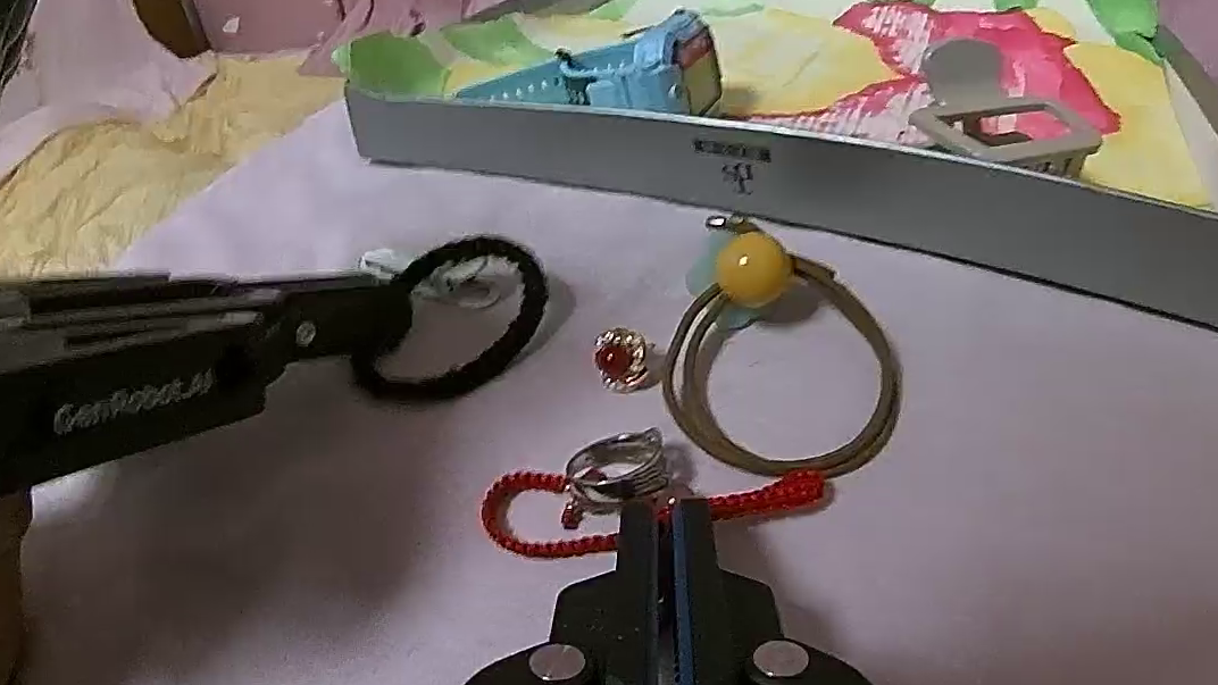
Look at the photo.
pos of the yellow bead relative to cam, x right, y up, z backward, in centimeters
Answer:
(2.5, 1.7, -16.1)
